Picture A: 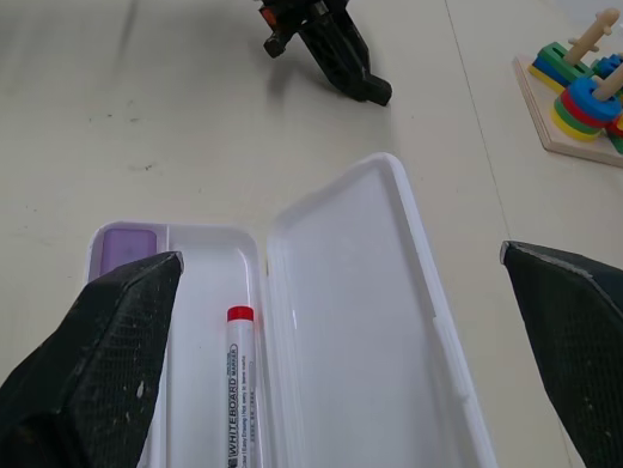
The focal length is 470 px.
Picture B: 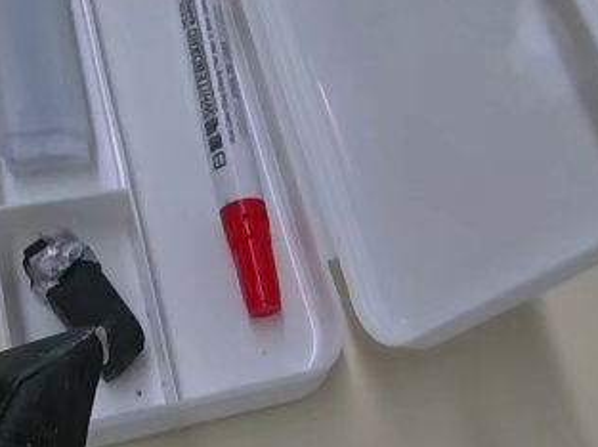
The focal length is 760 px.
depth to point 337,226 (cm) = 21.0
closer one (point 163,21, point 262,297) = point 262,297
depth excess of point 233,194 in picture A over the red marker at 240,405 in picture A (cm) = 6.9
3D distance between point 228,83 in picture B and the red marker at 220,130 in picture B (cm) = 1.7
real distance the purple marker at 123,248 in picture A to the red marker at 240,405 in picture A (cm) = 9.3
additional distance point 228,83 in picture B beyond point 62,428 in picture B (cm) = 14.4
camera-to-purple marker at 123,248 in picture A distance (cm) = 22.7
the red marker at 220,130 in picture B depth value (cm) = 22.1
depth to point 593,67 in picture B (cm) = 15.0
